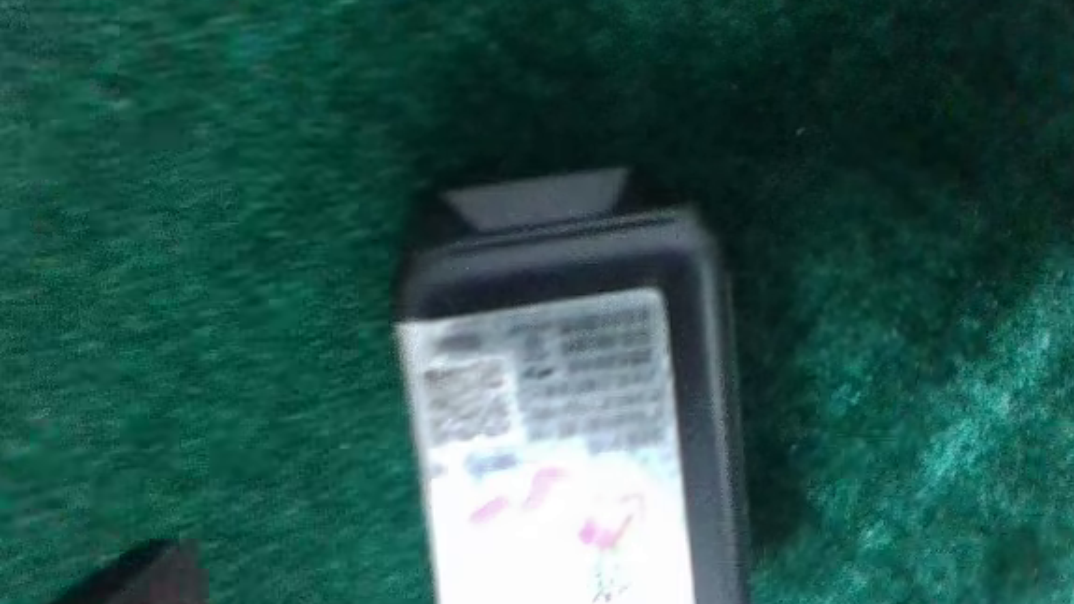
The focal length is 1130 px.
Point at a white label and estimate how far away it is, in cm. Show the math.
Location: (542, 402)
Opposite edges: (433, 546), (684, 510)
Size in the image = √((684 − 433)² + (546 − 510)²) = 254 px
Physical size ≈ 3.2 cm
Depth = focal length × physical size ÷ size in the image = 1130 × 3.2 ÷ 254 = 14.2 cm
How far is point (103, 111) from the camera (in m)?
0.163
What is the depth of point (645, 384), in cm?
14.1
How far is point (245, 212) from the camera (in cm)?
17.0
